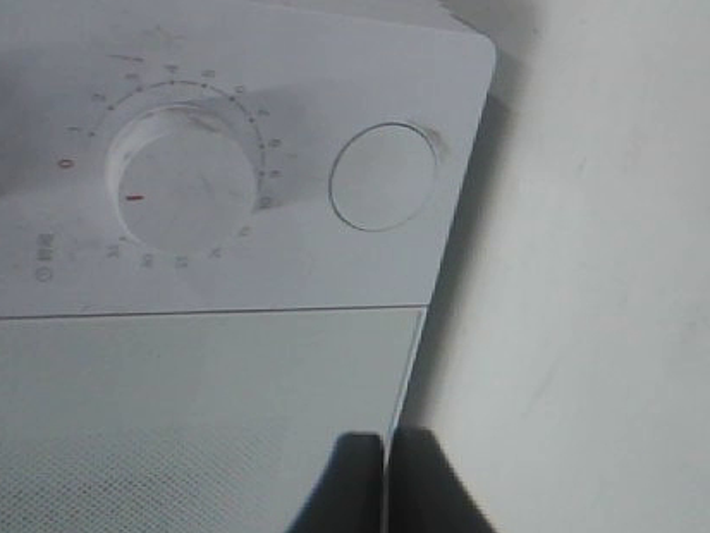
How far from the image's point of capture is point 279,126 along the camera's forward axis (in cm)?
24.3

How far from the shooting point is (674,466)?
211 mm

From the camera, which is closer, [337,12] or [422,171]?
[337,12]

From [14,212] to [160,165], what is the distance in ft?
0.14

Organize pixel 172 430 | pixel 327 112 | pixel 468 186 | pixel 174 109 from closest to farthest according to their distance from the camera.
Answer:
pixel 174 109, pixel 327 112, pixel 172 430, pixel 468 186

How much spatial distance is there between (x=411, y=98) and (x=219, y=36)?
60 millimetres

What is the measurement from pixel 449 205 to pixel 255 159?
0.07m

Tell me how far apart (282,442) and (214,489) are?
0.093 ft

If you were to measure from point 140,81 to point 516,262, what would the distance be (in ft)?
0.42

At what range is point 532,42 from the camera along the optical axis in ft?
0.90

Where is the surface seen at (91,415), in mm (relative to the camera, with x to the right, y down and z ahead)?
(-81, 46, 267)

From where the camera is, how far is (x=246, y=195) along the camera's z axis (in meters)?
0.23

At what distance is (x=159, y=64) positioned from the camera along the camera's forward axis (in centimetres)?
22.3

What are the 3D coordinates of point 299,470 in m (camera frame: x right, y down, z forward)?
(-0.020, 0.073, 0.308)

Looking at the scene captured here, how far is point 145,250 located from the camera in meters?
0.25

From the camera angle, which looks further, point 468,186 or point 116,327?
point 468,186

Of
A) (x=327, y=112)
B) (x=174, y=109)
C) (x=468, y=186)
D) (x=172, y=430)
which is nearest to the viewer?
(x=174, y=109)

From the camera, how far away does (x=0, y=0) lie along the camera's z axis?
20.4 cm

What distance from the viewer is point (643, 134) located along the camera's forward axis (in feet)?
0.74

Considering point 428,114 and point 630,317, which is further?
point 428,114

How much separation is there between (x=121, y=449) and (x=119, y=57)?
12.6 centimetres

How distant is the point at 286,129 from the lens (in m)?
0.24

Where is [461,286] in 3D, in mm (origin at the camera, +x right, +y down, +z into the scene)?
(38, 7, 308)
